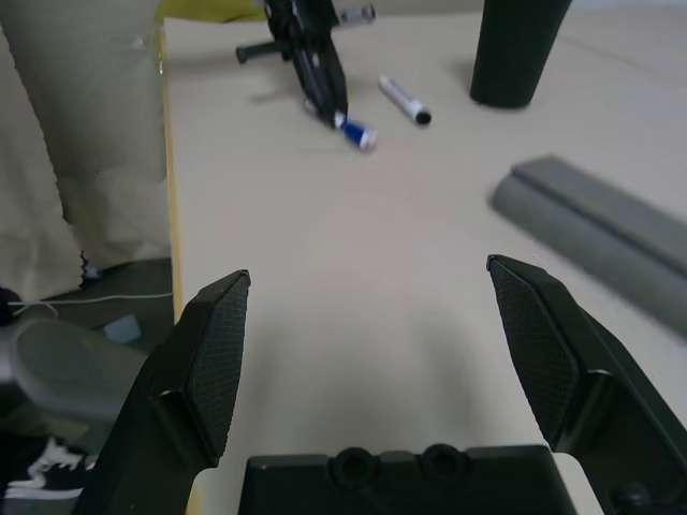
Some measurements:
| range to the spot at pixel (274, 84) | 405 millimetres |
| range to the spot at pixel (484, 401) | 164 millimetres |
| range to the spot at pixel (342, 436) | 152 millimetres |
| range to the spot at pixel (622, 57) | 525 millimetres |
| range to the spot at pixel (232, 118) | 345 millimetres |
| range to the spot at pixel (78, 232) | 1057 millimetres |
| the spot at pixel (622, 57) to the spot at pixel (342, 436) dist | 603 millimetres |
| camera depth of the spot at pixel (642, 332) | 190 millimetres |
